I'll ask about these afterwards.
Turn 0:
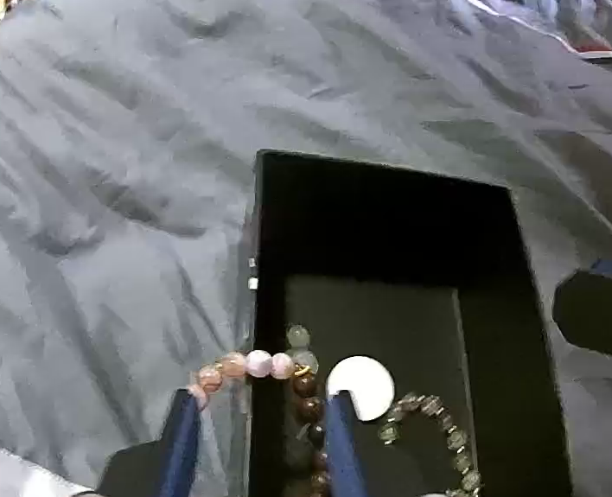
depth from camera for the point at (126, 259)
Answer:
23.2 cm
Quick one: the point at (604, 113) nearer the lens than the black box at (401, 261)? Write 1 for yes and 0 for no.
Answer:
0
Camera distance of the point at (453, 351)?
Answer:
25.4 cm
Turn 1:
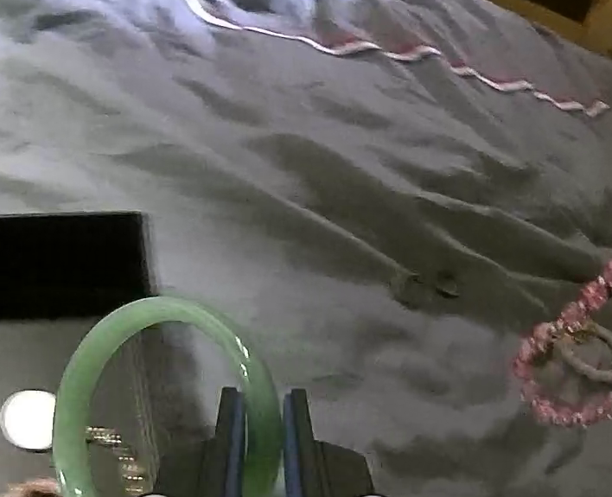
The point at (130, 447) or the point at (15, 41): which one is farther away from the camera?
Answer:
the point at (15, 41)
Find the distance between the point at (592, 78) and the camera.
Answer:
63.9 cm
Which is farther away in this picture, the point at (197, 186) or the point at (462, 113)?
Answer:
the point at (462, 113)
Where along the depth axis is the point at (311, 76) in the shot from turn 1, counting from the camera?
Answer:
45.8 cm
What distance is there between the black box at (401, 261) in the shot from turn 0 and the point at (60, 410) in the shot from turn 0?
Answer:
17.7 cm
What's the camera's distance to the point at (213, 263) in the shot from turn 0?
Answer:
24.9 cm
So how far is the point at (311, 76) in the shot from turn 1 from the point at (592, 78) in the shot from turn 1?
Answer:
44.1 cm
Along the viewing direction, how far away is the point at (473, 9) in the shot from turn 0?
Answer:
45.3 cm
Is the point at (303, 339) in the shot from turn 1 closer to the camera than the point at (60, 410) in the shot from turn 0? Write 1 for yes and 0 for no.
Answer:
0
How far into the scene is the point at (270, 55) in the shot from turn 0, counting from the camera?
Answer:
30.1 cm
